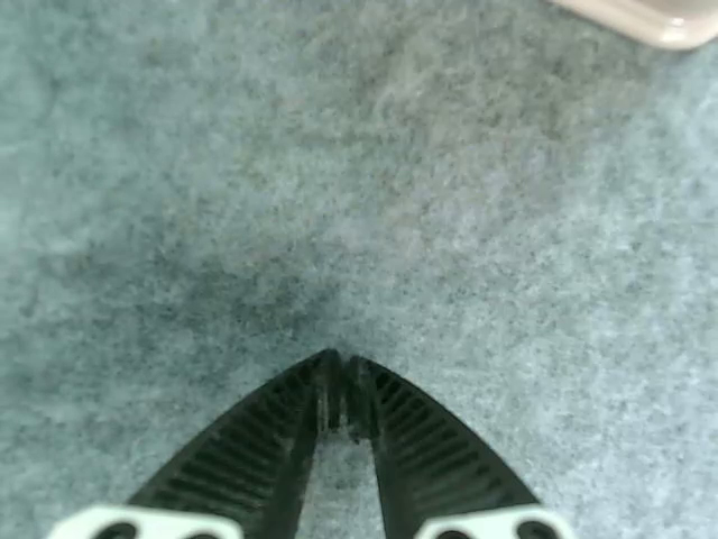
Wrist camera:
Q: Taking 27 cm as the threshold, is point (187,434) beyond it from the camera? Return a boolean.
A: False
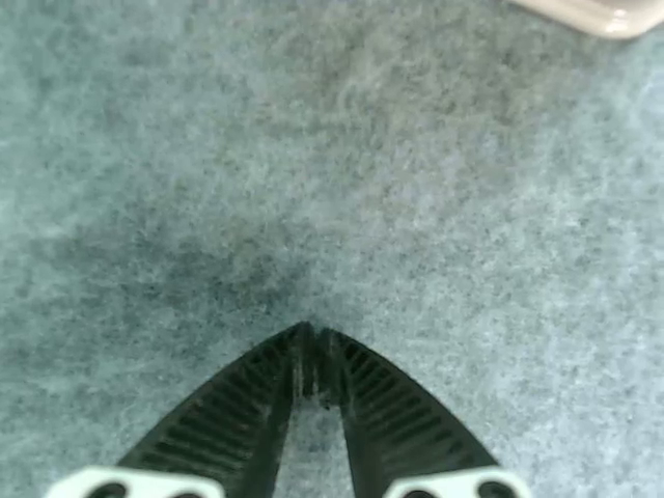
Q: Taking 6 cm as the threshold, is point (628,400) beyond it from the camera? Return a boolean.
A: True
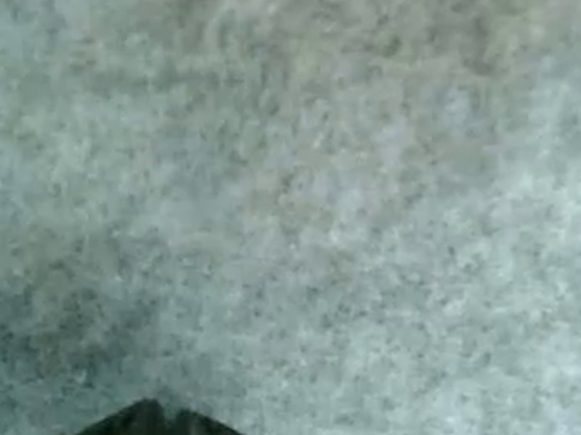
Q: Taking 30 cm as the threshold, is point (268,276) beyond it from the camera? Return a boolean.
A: False
